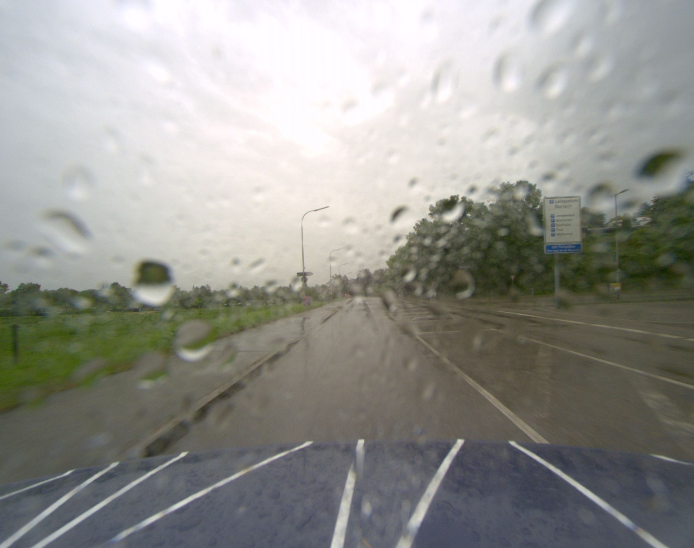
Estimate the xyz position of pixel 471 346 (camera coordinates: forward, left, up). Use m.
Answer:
(8.12, -3.57, -2.07)

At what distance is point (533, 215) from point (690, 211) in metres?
14.6

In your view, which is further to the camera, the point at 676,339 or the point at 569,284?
the point at 569,284

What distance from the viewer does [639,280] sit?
106 ft

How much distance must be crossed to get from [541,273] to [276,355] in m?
44.0

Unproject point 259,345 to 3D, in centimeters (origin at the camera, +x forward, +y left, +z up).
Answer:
(907, 265, -220)

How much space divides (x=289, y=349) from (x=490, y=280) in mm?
44831

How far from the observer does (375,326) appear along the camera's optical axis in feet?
43.9

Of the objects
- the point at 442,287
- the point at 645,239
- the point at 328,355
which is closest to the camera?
the point at 328,355

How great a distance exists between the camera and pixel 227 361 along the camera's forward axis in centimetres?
700

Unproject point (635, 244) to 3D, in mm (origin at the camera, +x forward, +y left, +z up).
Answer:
(34798, -35709, 3579)

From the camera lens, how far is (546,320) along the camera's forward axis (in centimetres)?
1252

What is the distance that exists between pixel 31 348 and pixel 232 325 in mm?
23559

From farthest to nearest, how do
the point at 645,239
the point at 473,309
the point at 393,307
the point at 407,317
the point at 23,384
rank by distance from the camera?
1. the point at 645,239
2. the point at 393,307
3. the point at 473,309
4. the point at 407,317
5. the point at 23,384

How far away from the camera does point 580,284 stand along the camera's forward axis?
35.4 meters

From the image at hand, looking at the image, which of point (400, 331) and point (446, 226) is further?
point (446, 226)

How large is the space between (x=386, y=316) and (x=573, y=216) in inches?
453

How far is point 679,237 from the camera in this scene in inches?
1183

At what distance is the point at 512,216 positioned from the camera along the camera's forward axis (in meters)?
37.6

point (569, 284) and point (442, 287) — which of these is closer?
point (569, 284)

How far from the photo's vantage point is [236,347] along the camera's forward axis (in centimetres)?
863

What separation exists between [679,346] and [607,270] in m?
34.9

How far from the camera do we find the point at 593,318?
11802 millimetres
